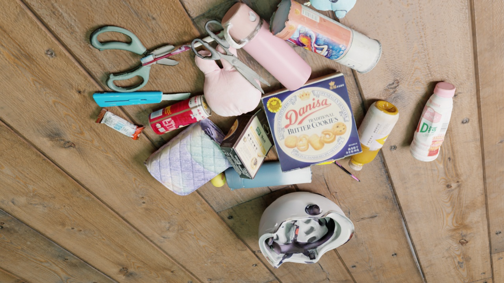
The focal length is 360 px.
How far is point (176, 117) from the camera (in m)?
0.767
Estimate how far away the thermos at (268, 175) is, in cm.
93.2
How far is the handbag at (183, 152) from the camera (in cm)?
87.0
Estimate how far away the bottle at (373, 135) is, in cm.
87.0
